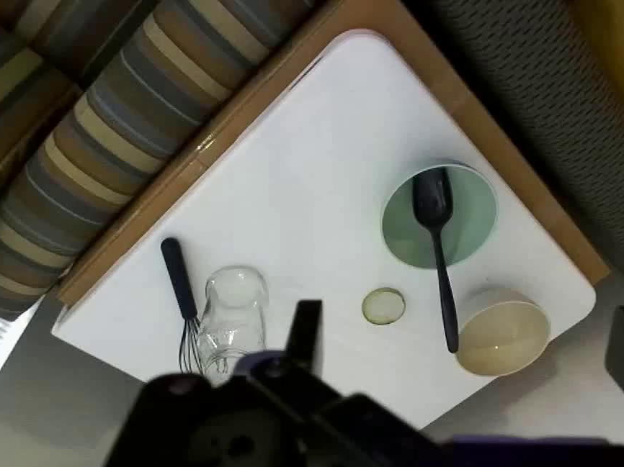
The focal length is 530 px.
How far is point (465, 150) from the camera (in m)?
0.689
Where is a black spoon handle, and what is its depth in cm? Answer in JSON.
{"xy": [447, 303], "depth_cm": 67.3}
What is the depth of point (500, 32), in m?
0.660
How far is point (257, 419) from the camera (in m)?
0.112
